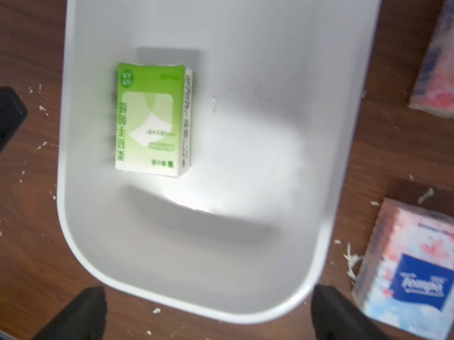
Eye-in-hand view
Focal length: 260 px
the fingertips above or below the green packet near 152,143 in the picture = below
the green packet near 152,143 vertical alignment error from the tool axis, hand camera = up by 0.7 centimetres
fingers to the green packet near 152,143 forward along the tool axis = 11.2 centimetres
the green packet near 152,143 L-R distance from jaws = left by 3.7 centimetres
